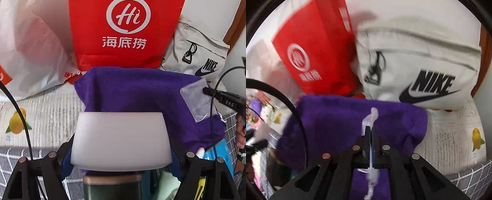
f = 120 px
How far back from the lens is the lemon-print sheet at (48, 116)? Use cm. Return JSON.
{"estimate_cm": 20.7}
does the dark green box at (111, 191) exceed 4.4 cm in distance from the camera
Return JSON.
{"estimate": true}
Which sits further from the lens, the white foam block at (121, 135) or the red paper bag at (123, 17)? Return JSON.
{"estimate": "red paper bag"}
